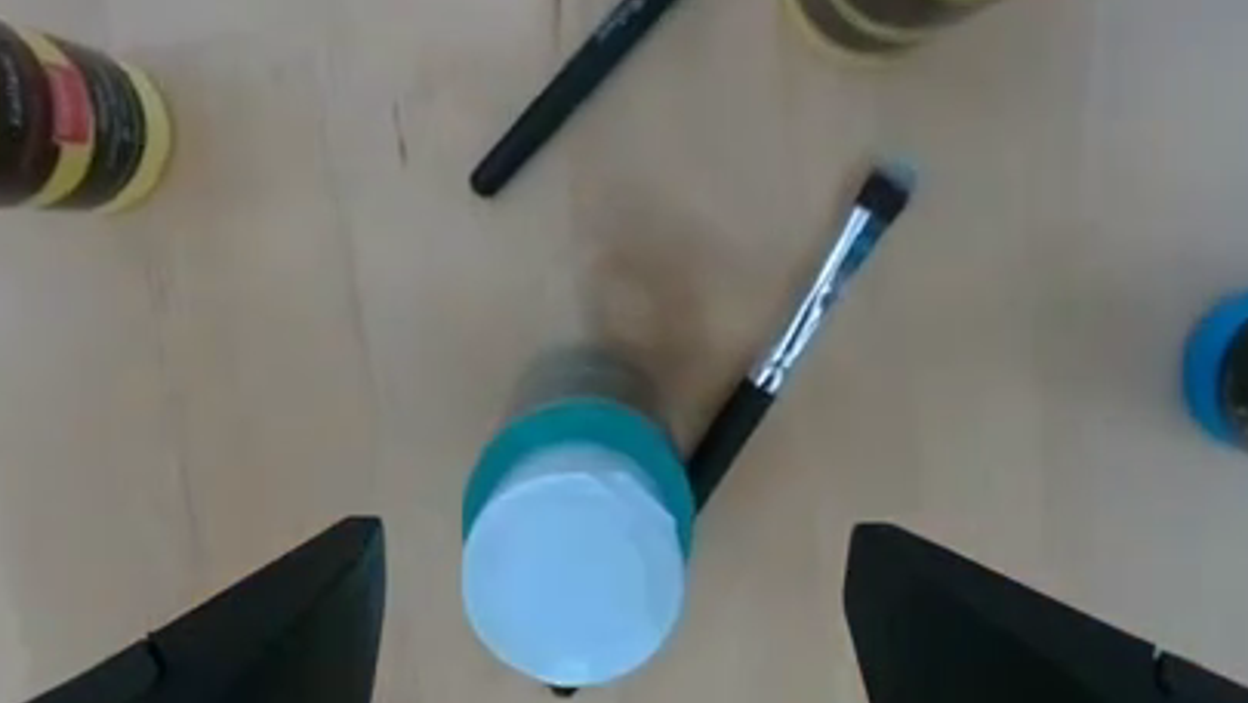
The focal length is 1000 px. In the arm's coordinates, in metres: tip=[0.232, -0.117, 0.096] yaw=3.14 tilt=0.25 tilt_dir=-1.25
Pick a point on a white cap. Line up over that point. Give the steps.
White cap: at (574, 556)
Going straight down, the gripper lands at: (612, 540)
Gap right in the picture ≈ -0.005 m
Gap up in the picture ≈ -0.002 m
Picture right, in the arm's axes = (cos(yaw), sin(yaw)) = (cos(3.14), sin(3.14)) = (-1.000, 0.002)
Picture up, in the arm's axes = (-sin(yaw), cos(yaw)) = (-0.002, -1.000)
Move = gap right * picture right + gap up * picture up = -0.005 * (-1.000, 0.002) + (-0.002) * (-0.002, -1.000) = (0.005, 0.002) m
Goal = tip + move = (0.232, -0.117) + (0.005, 0.002) = (0.237, -0.115) m
Length of the move = sqrt(0.005^2 + 0.002^2) = 0.005 m
Already lined up (within 0.02 m)? 0.005 < 0.02, so yes
